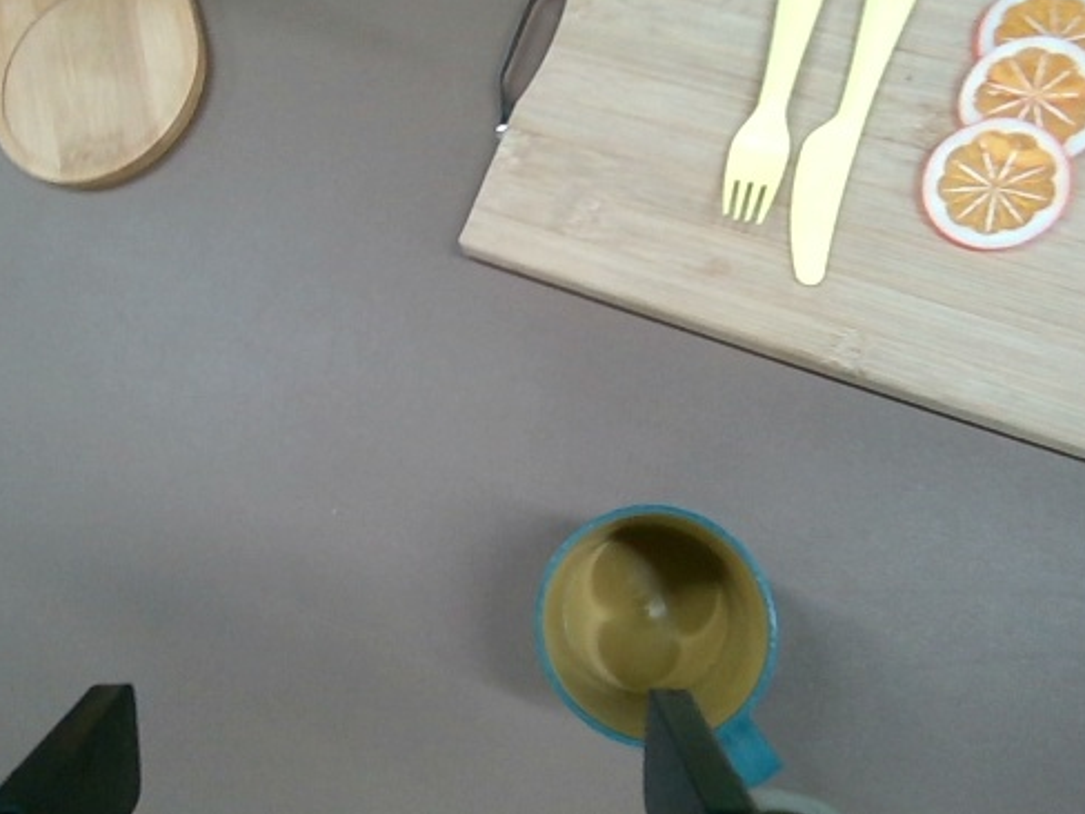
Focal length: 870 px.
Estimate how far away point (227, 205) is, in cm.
47.4
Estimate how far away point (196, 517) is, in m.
0.443
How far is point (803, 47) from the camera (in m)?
0.397
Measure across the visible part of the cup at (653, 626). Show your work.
True size ≈ 9.4 cm
Opposite edges: (540, 589), (772, 666)
Apparent size = √((772 − 540)² + (666 − 589)²) = 244 px
